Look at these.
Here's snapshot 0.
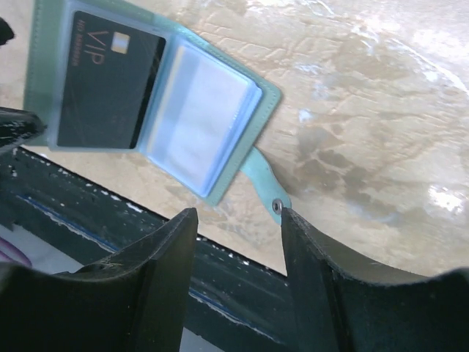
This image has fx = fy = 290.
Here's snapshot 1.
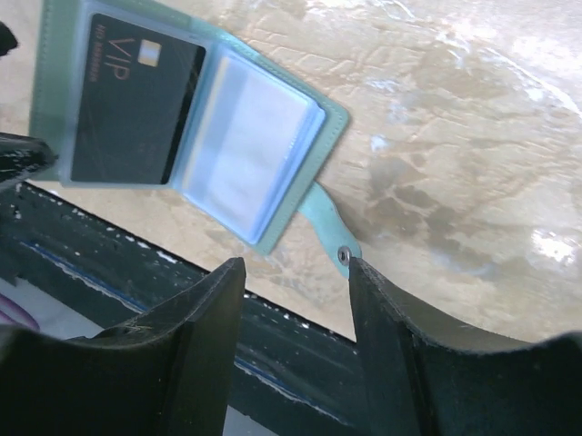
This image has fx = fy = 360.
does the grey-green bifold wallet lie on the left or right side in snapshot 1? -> Left
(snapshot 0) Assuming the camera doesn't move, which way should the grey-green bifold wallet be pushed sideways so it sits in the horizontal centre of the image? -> Right
